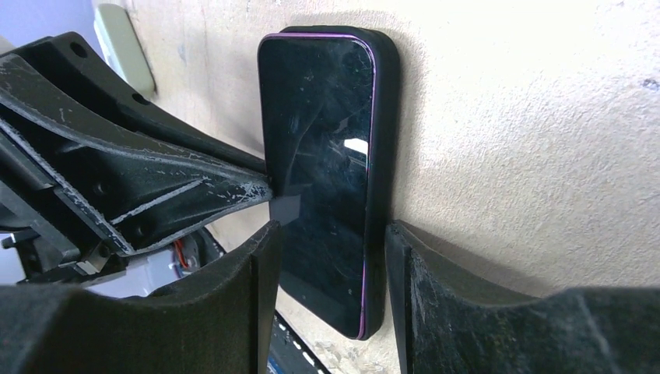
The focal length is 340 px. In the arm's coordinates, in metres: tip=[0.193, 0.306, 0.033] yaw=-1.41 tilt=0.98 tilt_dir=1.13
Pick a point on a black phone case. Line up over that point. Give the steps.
Black phone case: pixel (379, 42)
Where the gripper would land: (341, 223)
Error right in the image: about 0.013 m
Error up in the image: about 0.075 m
Image right, in the arm's axes = (cos(yaw), sin(yaw)) = (cos(-1.41), sin(-1.41)) = (0.160, -0.987)
Image up, in the arm's axes = (-sin(yaw), cos(yaw)) = (0.987, 0.160)
Move = error right * image right + error up * image up = 0.013 * (0.160, -0.987) + 0.075 * (0.987, 0.160) = (0.076, -0.001) m
New position = tip + move = (0.193, 0.306) + (0.076, -0.001) = (0.269, 0.305) m
Length of the move = sqrt(0.076^2 + (-0.001)^2) = 0.076 m
Lined up to begin with (within 0.02 m)? 0.076 >= 0.02, so no
